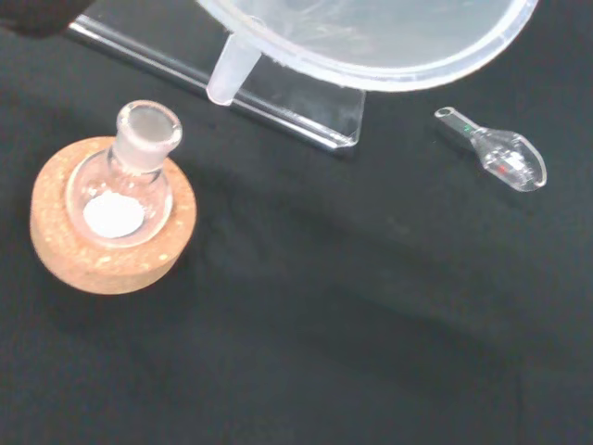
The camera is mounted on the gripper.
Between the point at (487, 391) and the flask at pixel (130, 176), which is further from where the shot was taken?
the point at (487, 391)
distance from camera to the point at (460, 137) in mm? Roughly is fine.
470 mm
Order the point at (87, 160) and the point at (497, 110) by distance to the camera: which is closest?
the point at (87, 160)
